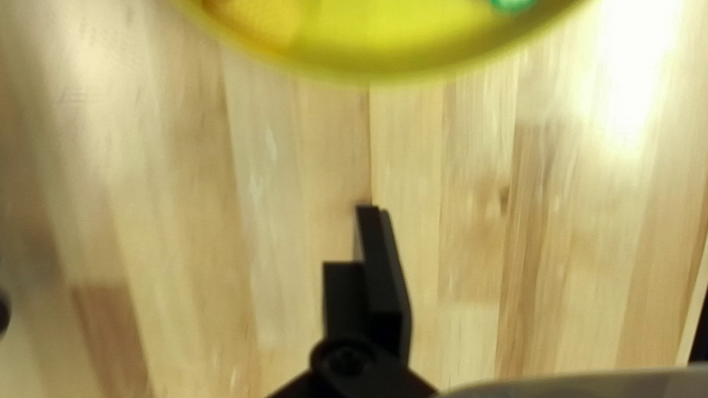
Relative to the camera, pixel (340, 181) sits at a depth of 0.350 m.
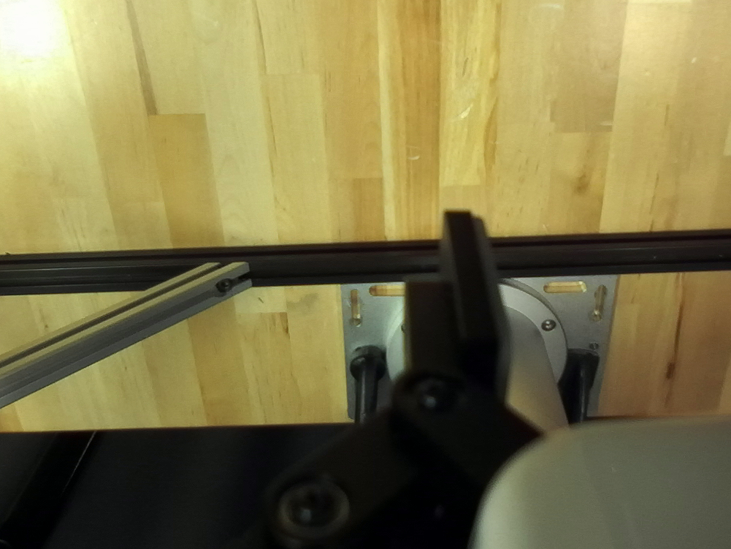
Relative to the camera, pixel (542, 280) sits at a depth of 0.519 m.
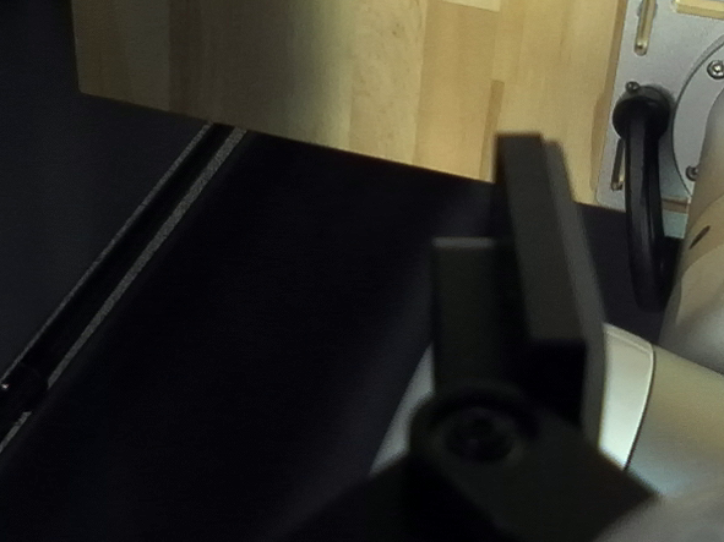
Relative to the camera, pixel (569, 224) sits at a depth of 0.124 m.
